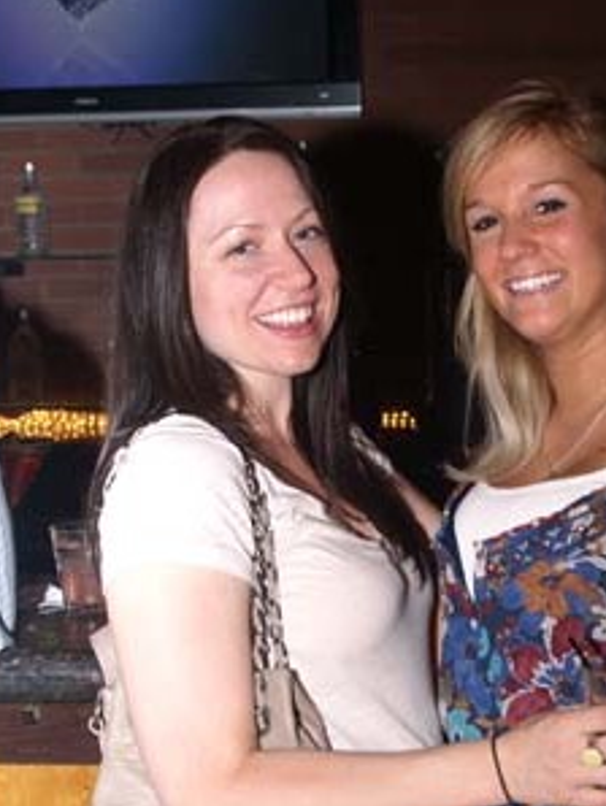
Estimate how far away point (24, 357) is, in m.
4.702
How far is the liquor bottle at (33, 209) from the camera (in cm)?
475.0
